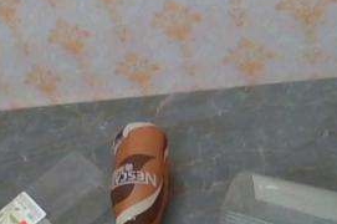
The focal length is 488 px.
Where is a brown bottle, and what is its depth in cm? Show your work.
Location: (138, 197)
Edges: (113, 207), (166, 207)
Size in the image = 166 − 113 = 53 px
True size ≈ 5.0 cm
Depth = focal length × true size / size in the image = 488 × 5.0 / 53 = 46.0 cm
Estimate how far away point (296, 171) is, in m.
0.477
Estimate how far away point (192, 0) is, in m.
0.532
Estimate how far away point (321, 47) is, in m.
0.533
